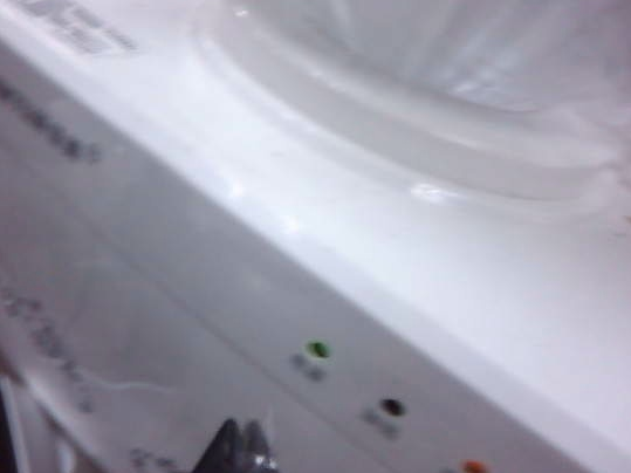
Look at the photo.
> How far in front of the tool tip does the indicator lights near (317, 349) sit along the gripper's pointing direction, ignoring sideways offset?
0.042 metres.
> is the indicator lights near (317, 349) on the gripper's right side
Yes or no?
yes
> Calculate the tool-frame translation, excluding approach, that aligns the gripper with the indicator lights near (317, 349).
0.016 metres right and 0.025 metres down.
